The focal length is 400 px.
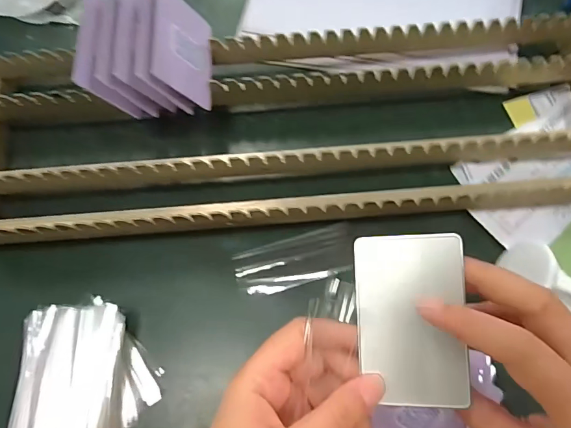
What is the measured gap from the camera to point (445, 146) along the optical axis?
0.976 feet

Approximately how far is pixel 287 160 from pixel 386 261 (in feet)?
0.428

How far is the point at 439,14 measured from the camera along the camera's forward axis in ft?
1.338

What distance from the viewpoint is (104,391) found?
0.920ft

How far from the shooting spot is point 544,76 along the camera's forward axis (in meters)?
0.326

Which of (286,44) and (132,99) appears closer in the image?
(132,99)

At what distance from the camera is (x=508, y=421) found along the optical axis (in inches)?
7.27

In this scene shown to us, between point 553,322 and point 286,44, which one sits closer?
point 553,322

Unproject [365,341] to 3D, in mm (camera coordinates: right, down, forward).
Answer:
(42, 67, 199)

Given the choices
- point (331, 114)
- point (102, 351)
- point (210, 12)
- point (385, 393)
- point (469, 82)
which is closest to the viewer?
point (385, 393)

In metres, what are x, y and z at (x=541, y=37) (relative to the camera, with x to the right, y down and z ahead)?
(0.225, -0.153, 0.343)

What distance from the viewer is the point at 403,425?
0.258 metres

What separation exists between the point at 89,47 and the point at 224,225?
153 mm

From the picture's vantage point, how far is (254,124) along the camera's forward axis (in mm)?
377

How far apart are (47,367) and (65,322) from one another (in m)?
0.032

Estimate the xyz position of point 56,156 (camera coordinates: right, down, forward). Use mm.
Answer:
(-197, -48, 366)

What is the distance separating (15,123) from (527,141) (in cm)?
42.4

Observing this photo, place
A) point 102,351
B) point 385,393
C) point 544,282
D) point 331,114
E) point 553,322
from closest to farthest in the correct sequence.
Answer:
point 553,322, point 385,393, point 544,282, point 102,351, point 331,114

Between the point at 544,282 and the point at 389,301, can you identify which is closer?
the point at 389,301

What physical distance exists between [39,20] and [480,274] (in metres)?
0.469

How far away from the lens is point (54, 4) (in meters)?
0.414

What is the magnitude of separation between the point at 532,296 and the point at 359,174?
0.188 m

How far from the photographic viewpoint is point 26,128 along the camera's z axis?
37.2cm
